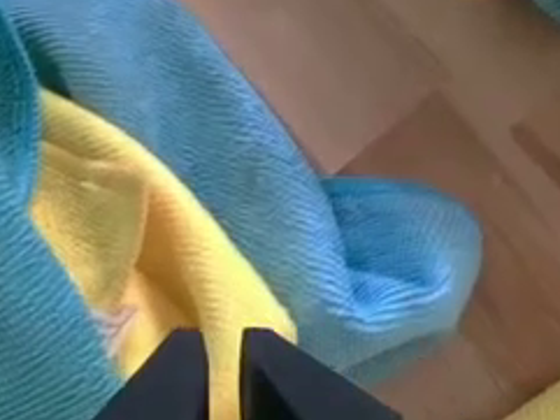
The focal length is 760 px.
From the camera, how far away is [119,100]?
209 mm

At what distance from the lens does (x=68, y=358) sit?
0.155 meters

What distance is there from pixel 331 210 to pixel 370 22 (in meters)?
0.063

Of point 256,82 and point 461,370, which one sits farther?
point 256,82

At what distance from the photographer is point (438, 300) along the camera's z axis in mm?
186

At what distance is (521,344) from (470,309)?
0.015m

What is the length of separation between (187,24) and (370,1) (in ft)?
0.179

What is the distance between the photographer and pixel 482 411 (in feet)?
0.686

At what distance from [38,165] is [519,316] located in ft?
0.444

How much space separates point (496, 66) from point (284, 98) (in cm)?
5.9

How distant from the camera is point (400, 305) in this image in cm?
18.3

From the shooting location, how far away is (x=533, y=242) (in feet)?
0.699

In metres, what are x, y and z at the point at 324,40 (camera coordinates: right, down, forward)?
(0.012, -0.051, 0.232)

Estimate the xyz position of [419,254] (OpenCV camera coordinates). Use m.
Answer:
(0.033, 0.011, 0.194)

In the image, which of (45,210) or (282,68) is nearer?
(45,210)

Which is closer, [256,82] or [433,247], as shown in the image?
[433,247]

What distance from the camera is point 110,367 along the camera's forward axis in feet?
0.531

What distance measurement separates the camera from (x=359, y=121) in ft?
0.743

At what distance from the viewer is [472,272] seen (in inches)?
8.00

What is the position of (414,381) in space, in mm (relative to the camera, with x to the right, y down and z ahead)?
(36, 47, 213)
